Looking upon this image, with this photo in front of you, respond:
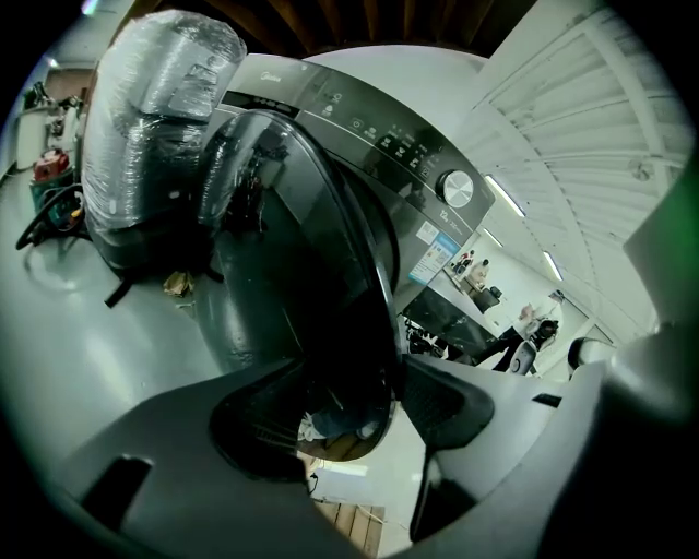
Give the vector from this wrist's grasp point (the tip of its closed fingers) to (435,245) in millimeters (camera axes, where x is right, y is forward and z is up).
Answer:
(157, 190, 118)

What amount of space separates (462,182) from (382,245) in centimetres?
18.1

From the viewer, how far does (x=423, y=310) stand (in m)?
0.56

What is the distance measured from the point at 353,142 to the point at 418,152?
0.11 metres

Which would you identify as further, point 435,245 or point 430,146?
point 435,245

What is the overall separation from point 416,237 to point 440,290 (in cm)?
35.7

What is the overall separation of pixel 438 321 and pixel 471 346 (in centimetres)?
23.0

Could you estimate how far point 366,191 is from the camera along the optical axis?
25.4 cm

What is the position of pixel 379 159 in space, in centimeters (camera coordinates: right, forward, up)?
(4.5, 22.6, 18.7)

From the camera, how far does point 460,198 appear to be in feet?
0.79

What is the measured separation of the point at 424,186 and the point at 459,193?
6.4cm

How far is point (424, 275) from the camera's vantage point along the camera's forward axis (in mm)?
338

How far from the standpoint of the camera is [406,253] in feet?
1.00

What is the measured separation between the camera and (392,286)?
1.137ft

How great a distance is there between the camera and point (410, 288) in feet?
1.16

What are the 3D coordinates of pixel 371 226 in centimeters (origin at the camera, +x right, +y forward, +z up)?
(3.7, 28.5, 9.2)

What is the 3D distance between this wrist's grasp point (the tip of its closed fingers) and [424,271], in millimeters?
274

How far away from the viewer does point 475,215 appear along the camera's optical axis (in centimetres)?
27.1

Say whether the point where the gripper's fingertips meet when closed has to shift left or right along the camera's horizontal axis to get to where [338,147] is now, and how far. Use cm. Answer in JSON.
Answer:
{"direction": "left", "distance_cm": 2.8}

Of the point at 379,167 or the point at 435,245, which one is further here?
the point at 435,245

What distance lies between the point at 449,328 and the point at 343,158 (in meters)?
0.65

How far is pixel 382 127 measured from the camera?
20.0cm

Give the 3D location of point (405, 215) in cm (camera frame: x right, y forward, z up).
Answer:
(9.6, 27.1, 10.9)

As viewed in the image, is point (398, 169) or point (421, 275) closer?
point (398, 169)
